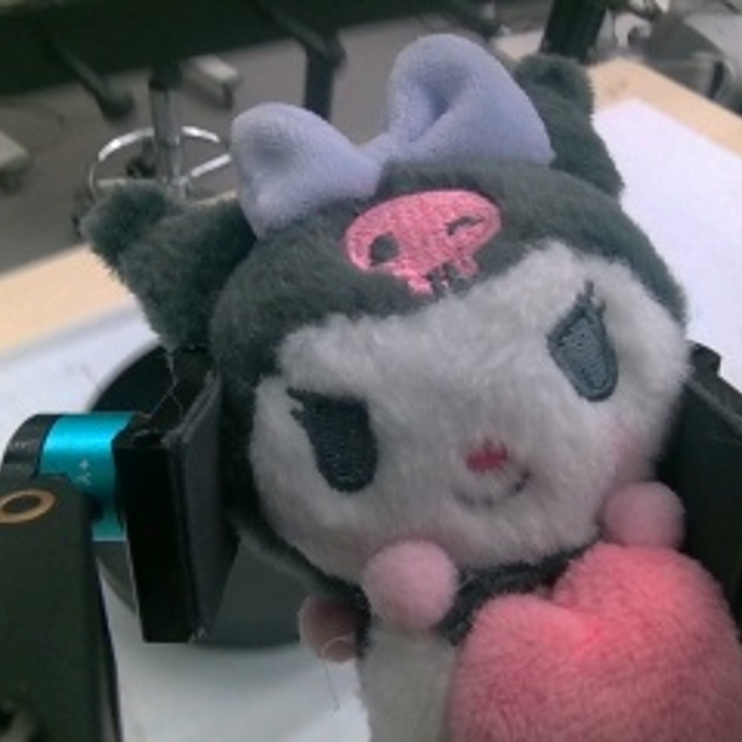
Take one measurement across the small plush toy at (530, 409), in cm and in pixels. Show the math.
Physical span ~ 6.3 cm
Edge pixels: (247, 534), (685, 341)
Span in pixels = sqrt((685 - 247)**2 + (534 - 341)**2) = 479 px
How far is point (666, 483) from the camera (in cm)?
8.8
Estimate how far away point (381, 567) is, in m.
0.078
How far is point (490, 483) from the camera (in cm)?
7.8
